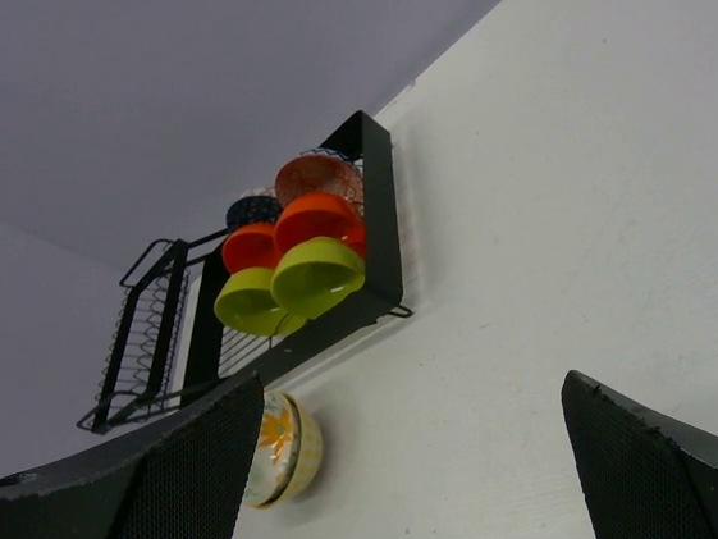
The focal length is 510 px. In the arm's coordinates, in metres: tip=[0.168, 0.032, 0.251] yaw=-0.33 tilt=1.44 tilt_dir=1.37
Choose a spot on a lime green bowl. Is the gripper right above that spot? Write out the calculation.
Lime green bowl: pixel (320, 272)
Going straight down, the gripper lands at: (690, 485)
Gap right in the image ≈ -0.301 m
Gap up in the image ≈ 0.256 m
Image right, in the arm's axes = (cos(yaw), sin(yaw)) = (cos(-0.33), sin(-0.33)) = (0.946, -0.324)
Image up, in the arm's axes = (-sin(yaw), cos(yaw)) = (0.324, 0.946)
Move = gap right * image right + gap up * image up = -0.301 * (0.946, -0.324) + 0.256 * (0.324, 0.946) = (-0.202, 0.340) m
Goal = tip + move = (0.168, 0.032) + (-0.202, 0.340) = (-0.034, 0.372) m
Distance to move = sqrt((-0.202)^2 + 0.340^2) = 0.395 m
Lined up (within 0.02 m)? 0.395 >= 0.02, so no
